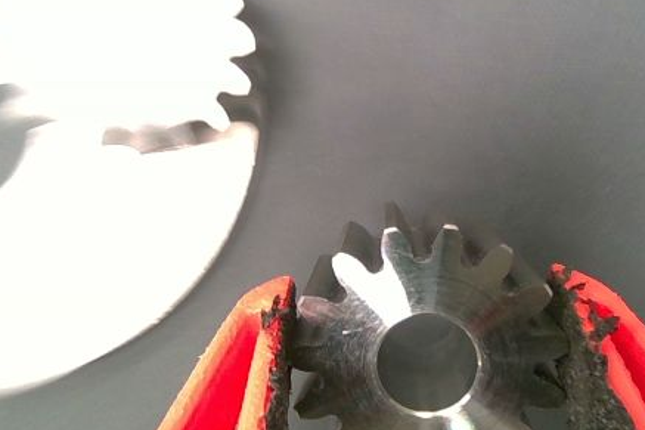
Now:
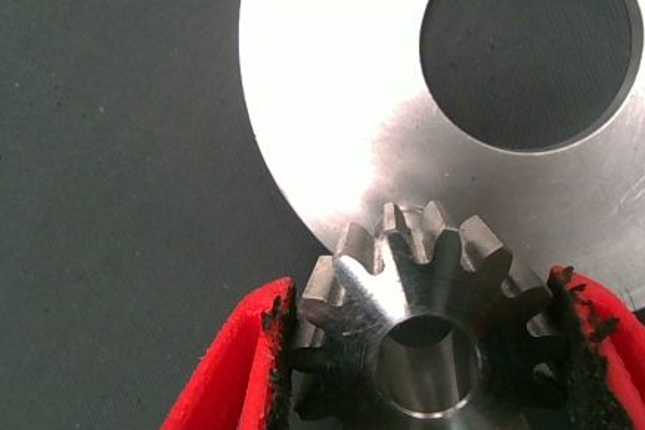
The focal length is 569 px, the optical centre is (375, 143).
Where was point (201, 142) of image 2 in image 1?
out of view
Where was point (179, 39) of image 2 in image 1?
out of view
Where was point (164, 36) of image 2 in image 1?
out of view
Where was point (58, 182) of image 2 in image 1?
out of view
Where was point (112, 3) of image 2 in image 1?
out of view
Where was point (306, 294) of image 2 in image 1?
on the gripper
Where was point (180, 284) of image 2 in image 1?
out of view
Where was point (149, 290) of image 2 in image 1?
out of view
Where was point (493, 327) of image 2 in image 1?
on the gripper
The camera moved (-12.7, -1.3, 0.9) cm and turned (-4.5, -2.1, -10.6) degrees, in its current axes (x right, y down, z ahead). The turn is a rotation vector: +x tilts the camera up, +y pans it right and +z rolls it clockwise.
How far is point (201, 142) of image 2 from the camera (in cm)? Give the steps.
Same point in image 1: out of view, so can't triangulate
Depth ≈ 14.4 cm
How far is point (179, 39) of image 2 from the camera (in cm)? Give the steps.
Same point in image 1: out of view, so can't triangulate
Depth ≈ 14.2 cm
